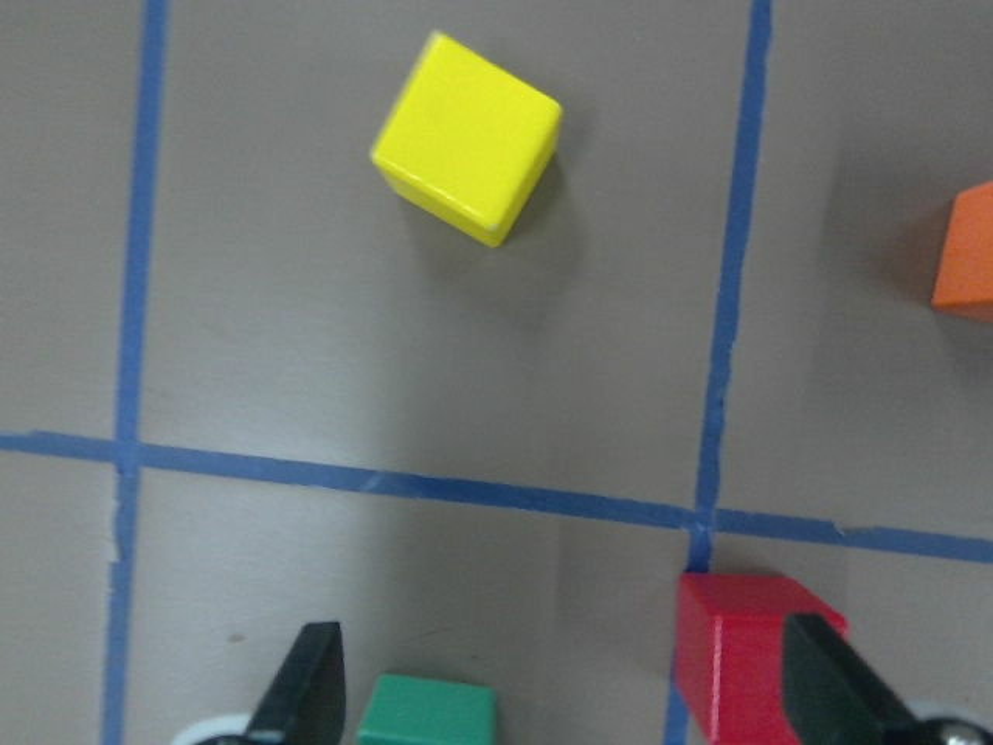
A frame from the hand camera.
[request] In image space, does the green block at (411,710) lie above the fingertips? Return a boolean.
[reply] False
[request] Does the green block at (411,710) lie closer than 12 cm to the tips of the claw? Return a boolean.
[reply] False
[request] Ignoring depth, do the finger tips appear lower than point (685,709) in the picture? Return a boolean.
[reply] False
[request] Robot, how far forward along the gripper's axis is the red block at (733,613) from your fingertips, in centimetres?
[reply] 10
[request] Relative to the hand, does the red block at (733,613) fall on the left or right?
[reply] right
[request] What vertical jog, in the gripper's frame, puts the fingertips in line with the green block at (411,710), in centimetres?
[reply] 9 down
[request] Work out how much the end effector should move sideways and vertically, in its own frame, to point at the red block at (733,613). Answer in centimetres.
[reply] 7 right, 4 down
